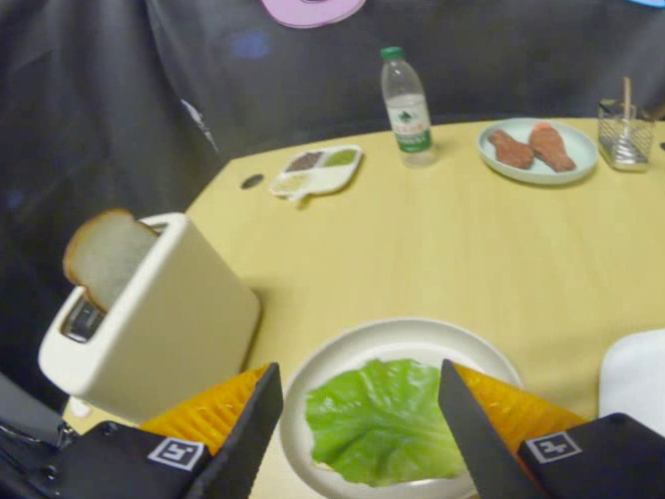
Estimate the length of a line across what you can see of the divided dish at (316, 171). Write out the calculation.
Real span ≈ 17.4 cm
Opposite edges: (269, 184), (359, 162)
Span in pixels = √((359 − 269)² + (184 − 162)²) = 93 px
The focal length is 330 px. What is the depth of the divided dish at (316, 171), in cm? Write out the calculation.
Depth = focal length × real span / span in pixels = 330 × 17.4 / 93 = 61.7 cm
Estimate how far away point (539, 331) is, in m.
0.279
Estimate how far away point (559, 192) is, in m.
0.434
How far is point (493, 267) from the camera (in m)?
0.355
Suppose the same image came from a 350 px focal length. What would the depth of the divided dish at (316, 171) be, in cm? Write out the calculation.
Depth = focal length × real span / span in pixels = 350 × 17.4 / 93 = 65.5 cm
